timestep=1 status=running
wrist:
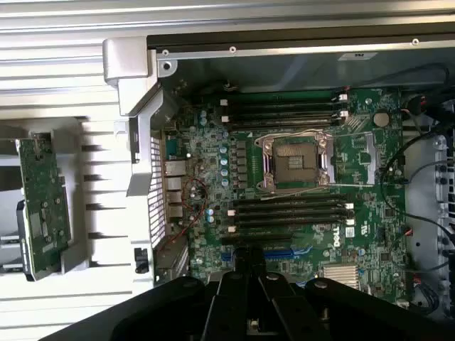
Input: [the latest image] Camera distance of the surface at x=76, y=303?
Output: around 0.379 metres
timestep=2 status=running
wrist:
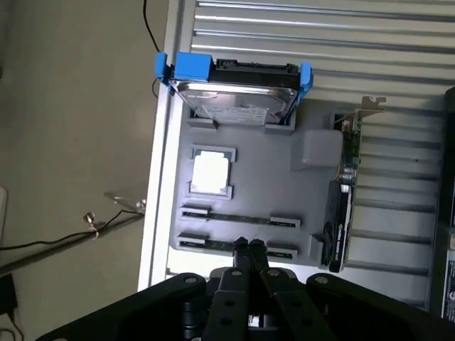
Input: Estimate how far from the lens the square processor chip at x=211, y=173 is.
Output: around 0.342 metres
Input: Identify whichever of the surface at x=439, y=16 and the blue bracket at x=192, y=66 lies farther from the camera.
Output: the surface at x=439, y=16
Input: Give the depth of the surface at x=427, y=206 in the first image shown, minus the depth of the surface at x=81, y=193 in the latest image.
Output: -0.920 metres
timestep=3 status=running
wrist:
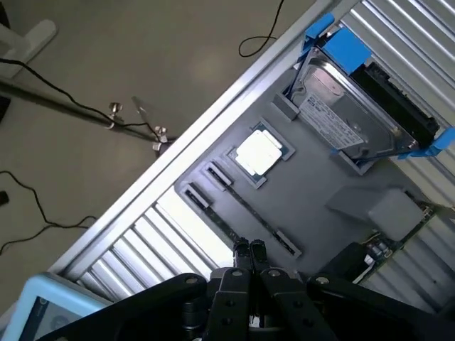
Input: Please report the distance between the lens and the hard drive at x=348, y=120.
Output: around 0.223 metres
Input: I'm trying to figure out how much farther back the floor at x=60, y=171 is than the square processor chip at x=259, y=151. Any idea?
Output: around 0.958 metres
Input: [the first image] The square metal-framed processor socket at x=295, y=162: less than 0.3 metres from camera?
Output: no
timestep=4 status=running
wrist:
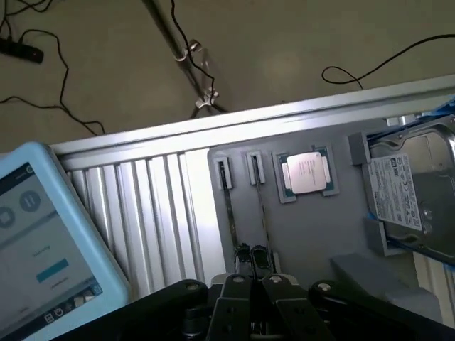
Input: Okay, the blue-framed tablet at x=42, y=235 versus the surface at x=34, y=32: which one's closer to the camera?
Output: the blue-framed tablet at x=42, y=235
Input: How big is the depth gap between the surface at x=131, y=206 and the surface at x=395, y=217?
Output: around 0.084 metres
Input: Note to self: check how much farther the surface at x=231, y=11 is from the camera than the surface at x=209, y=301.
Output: around 1.115 metres
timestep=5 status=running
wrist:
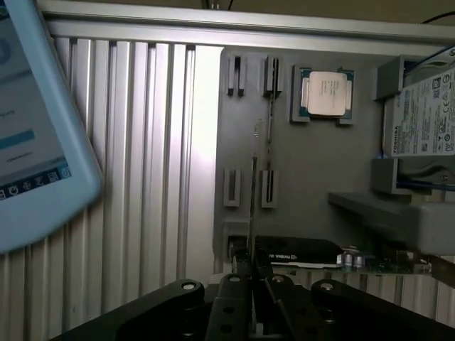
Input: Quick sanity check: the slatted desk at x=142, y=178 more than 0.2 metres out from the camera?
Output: yes
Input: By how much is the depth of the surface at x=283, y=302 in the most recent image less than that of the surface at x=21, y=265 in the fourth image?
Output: 0.213 metres
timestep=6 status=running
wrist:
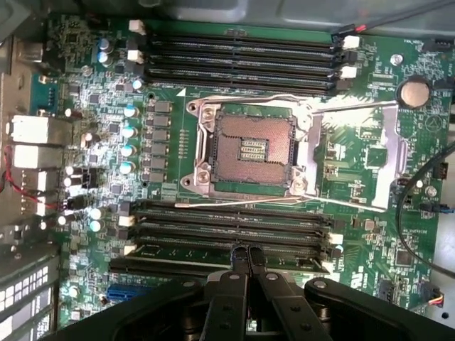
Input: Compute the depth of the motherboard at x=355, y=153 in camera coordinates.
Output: around 0.206 metres
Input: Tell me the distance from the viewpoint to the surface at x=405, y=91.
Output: around 0.199 metres
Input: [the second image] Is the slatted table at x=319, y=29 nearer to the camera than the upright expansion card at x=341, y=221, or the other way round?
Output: the upright expansion card
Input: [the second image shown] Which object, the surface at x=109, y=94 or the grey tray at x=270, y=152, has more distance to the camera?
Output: the surface at x=109, y=94
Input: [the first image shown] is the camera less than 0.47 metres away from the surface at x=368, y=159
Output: yes
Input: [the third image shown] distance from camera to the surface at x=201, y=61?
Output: around 1.226 metres
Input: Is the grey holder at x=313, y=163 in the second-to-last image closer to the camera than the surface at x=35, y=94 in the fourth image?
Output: yes
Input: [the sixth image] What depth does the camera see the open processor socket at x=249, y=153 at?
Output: around 0.207 metres
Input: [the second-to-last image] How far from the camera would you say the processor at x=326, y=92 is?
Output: around 0.269 metres
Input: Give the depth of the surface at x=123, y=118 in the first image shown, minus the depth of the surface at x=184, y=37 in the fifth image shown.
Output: 0.088 metres
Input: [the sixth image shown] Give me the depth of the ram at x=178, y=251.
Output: around 0.200 metres
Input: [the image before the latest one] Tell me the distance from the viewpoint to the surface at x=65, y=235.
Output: around 0.288 metres
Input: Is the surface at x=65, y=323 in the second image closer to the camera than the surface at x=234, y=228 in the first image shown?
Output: no
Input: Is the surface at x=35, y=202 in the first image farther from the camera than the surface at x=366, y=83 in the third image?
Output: yes
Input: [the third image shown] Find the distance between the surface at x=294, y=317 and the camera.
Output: around 0.079 metres
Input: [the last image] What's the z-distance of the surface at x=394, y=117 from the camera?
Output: around 0.149 metres
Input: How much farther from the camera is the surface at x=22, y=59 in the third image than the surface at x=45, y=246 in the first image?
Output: 0.942 metres
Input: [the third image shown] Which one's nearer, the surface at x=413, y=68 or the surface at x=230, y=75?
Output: the surface at x=413, y=68
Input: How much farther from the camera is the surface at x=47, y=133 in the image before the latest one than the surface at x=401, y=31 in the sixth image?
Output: 0.053 metres
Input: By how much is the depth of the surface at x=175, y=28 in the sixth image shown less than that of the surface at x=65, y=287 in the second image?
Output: 1.089 metres
